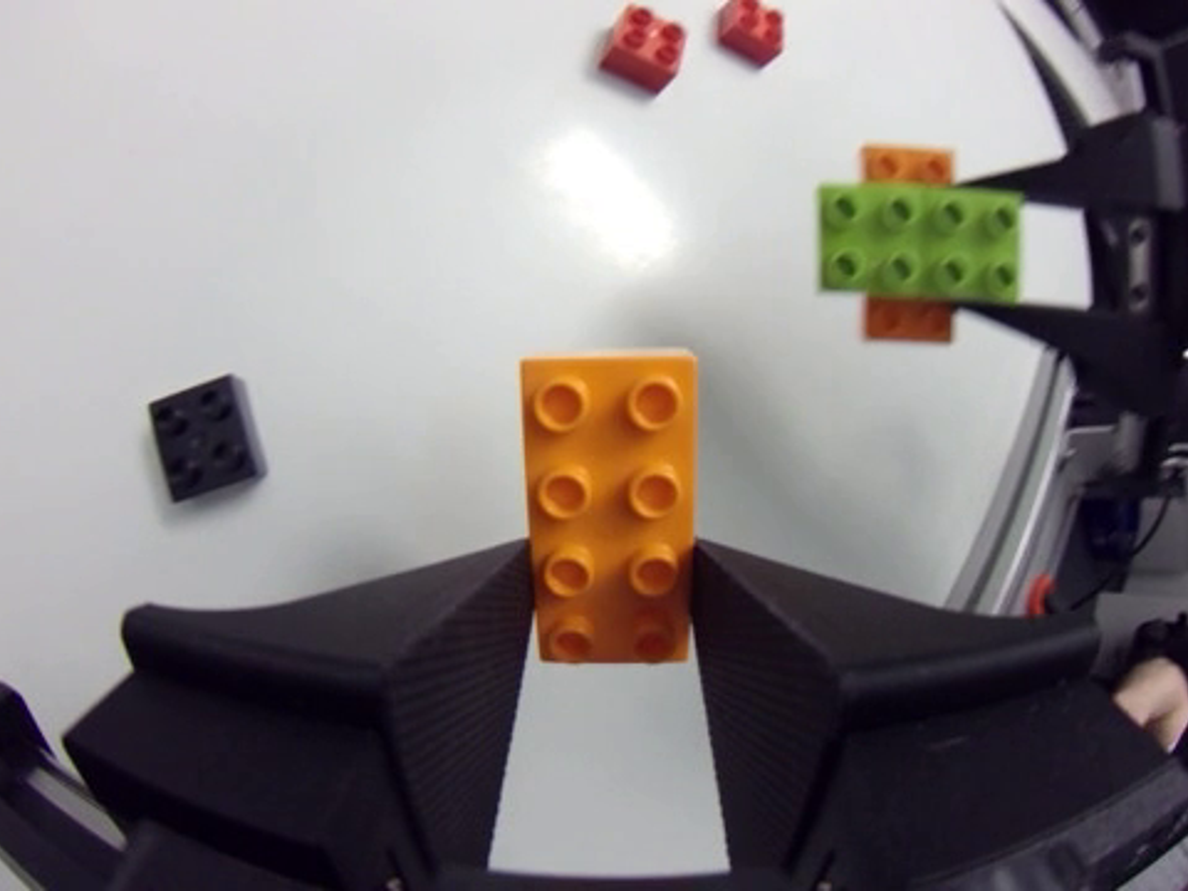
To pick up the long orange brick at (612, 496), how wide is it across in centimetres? 3 cm.
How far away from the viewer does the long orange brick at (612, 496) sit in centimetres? 10 cm.
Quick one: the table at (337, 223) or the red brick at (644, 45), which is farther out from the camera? The red brick.
